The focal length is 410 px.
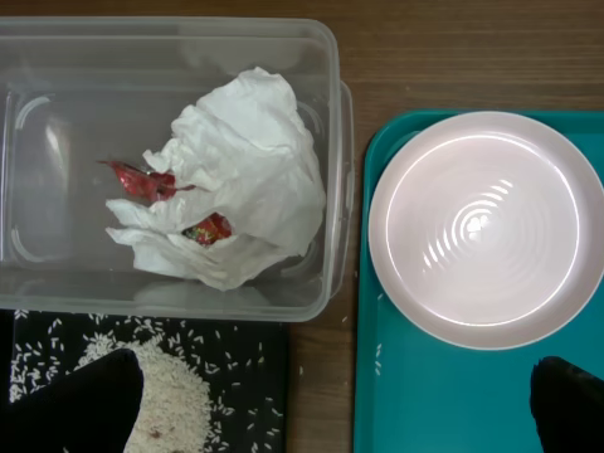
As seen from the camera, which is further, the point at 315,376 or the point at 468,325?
the point at 315,376

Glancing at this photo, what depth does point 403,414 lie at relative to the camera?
0.334 metres

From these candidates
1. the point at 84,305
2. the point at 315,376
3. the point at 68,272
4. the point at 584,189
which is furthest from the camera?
the point at 68,272

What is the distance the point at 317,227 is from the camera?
0.330 metres

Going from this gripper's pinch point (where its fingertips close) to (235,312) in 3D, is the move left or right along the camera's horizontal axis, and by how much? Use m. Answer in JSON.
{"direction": "left", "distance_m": 0.049}

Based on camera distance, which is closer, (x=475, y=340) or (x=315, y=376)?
(x=475, y=340)

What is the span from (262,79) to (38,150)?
0.221 m

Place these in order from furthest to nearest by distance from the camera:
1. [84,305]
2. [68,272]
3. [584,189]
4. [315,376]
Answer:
[68,272]
[315,376]
[584,189]
[84,305]

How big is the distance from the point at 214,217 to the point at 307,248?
80 millimetres

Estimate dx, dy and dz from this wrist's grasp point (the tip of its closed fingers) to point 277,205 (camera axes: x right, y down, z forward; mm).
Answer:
(-25, -50, 219)

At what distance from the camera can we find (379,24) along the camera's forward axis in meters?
0.343

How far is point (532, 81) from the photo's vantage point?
32.2 centimetres

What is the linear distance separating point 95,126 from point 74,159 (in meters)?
0.034

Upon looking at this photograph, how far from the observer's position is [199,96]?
0.361 m

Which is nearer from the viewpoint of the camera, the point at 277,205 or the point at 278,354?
the point at 277,205

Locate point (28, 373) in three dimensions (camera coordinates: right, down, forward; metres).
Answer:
(-0.241, 0.130, 0.382)

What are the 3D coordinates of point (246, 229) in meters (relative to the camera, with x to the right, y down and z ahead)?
(-0.039, 0.002, 0.300)

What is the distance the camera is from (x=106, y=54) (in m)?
0.312

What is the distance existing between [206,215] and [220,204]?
0.043ft

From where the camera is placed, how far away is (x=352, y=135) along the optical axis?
1.114 ft

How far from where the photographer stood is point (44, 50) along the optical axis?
0.313 m

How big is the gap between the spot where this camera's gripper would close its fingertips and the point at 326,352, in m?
0.263

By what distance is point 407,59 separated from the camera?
0.339 m

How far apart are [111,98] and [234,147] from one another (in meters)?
0.131

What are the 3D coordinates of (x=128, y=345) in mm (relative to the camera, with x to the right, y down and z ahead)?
(-149, 104, 368)

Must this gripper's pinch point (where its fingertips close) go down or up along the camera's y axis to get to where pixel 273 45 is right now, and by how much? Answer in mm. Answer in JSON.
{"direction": "up", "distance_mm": 151}

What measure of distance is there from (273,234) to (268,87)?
0.112m
